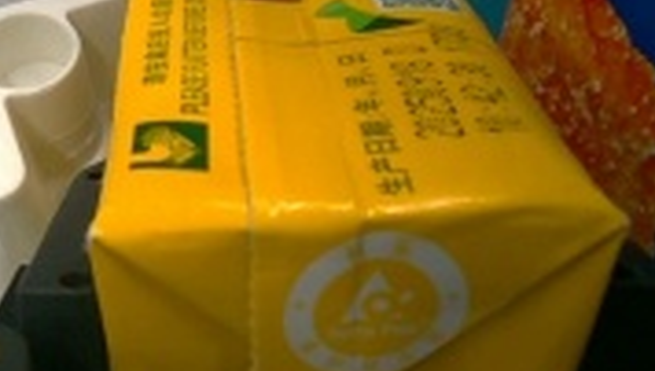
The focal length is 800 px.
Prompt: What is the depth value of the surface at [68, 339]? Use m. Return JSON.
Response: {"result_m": 0.071}

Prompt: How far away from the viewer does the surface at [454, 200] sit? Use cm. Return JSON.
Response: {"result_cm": 6.5}

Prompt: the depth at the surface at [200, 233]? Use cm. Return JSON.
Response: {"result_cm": 6.2}

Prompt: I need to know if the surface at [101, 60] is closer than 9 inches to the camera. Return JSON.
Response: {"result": true}

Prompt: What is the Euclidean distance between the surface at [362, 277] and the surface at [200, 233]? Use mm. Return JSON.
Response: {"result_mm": 14}

